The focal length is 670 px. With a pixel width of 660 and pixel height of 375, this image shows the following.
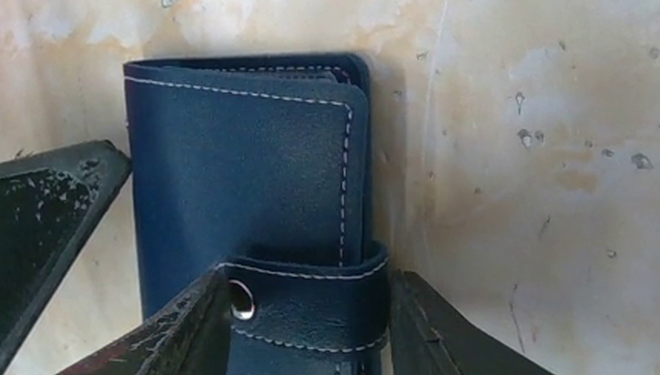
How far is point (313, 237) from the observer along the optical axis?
0.146m

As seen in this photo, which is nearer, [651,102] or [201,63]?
[651,102]

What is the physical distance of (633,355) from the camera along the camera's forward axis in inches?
4.93

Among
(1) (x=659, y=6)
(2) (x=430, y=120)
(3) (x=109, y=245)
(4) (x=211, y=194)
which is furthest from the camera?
(3) (x=109, y=245)

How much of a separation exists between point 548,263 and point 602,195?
0.058 feet

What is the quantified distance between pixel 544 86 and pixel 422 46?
26mm

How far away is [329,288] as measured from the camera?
0.140 metres

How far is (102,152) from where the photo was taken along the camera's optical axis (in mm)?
176

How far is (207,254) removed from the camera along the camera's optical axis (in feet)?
0.551

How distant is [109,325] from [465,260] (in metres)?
0.141

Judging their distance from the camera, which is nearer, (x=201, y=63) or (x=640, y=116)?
(x=640, y=116)

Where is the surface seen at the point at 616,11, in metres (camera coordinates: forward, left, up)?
(0.114, -0.049, 0.030)

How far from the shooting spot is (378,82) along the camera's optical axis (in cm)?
14.4

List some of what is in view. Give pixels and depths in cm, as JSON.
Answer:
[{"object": "stud", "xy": [243, 305], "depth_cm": 15.2}]

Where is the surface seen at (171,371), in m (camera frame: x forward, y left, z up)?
(0.094, 0.023, -0.026)

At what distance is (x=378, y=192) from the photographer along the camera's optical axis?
0.151 meters

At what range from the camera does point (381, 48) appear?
14.2 centimetres

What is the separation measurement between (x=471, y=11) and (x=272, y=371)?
0.303 ft
